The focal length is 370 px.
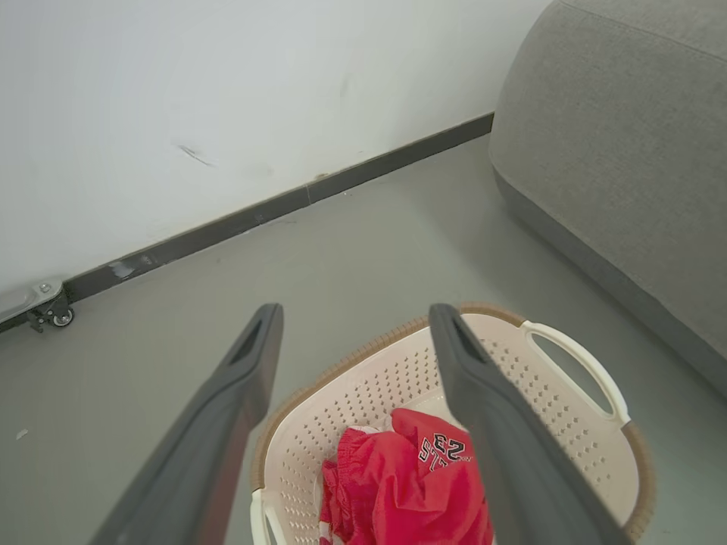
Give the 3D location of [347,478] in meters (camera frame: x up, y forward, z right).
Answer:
(-0.204, 0.369, -0.016)

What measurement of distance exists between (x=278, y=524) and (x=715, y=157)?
1.534 ft

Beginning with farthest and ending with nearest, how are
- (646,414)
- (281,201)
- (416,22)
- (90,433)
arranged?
(281,201) → (416,22) → (90,433) → (646,414)

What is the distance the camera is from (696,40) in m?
0.298

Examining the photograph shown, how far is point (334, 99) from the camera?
612 mm

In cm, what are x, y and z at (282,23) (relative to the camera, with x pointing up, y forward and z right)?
(34.4, 49.7, -11.3)

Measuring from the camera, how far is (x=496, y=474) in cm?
6.6

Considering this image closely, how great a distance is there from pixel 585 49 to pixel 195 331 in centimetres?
62.4

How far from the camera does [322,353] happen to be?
53.5cm

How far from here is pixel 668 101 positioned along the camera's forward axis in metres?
0.317

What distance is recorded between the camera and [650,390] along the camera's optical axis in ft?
1.487

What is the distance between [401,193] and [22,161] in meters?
0.584

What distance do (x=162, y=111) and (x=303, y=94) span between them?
20.9cm

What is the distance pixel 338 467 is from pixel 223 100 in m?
0.511

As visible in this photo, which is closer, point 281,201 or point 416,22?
point 416,22

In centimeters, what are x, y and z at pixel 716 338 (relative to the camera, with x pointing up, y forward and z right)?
(-6.6, 35.5, 34.8)

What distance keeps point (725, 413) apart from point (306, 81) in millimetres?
715

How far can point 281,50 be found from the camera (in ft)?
1.715

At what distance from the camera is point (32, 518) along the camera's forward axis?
0.437 m

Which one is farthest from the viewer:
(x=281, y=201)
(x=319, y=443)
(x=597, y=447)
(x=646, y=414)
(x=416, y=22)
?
(x=281, y=201)

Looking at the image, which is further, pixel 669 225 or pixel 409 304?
pixel 409 304

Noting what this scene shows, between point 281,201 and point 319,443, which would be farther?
point 281,201

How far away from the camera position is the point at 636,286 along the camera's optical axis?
0.424 meters
